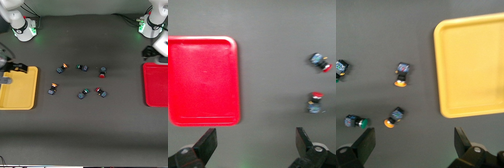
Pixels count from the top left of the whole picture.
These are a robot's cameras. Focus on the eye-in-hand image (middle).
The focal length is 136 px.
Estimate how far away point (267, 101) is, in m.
0.54
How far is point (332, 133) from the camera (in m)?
0.57
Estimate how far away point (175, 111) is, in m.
0.53
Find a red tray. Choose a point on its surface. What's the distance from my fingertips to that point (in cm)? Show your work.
Where the fingertips would meet: pixel (256, 136), depth ≈ 16.4 cm
Red tray: pixel (199, 80), depth ≈ 51.4 cm
Ahead = object depth − fingertip depth = 51.4 − 16.4 = 35.0 cm
Right of the fingertips ≈ -24.0 cm
Down from the fingertips ≈ -8.1 cm
Straight-line distance = √(ahead² + right² + down²) = √(35.0² + (-24.0)² + (-8.1)²) = 43.2 cm
